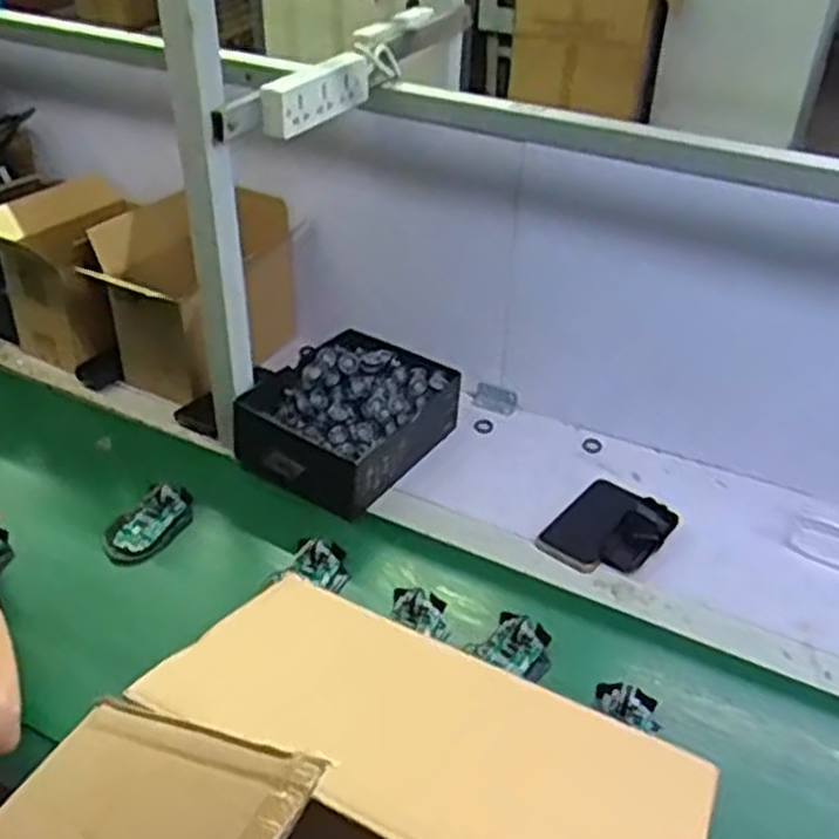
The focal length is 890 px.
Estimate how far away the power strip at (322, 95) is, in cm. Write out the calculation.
Endpoints: (262, 116), (371, 70)
Real size: about 13.4 cm
Apparent size = sqrt((371 - 262)^2 + (116 - 70)^2) = 118 px
Distance = focal length * real size / apparent size = 890 * 13.4 / 118 = 101.1 cm
